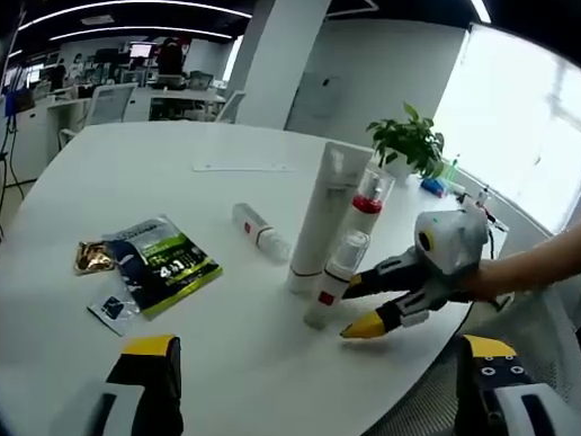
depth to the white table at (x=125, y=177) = 17 in
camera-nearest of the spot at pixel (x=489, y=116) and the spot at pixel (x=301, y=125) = The spot at pixel (x=489, y=116)
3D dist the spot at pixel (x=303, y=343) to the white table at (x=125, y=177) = 19 in
